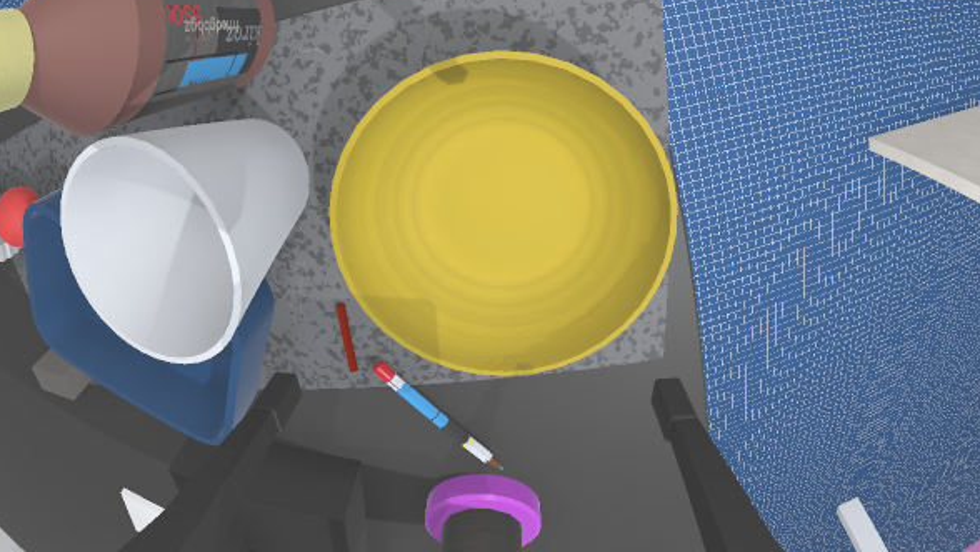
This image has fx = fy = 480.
Prompt: how far forward along the gripper's pointing direction is the bowl near column 504, row 214 relative to the finger tips
1) 23.0 cm
2) 14.1 cm
Response: 2)

Prompt: How big is the sideways gap from the hand to the pencil near column 432, row 412, and which way?
1) right 4.0 cm
2) left 4.0 cm
Response: 2)

Prompt: In the photo, does the ball near column 14, row 214 appear to the left of the hand?
1) Yes
2) No
Response: 1)

Prompt: You're trying to reach the tray near column 127, row 367. Move left or right?
1) left
2) right
Response: 1)

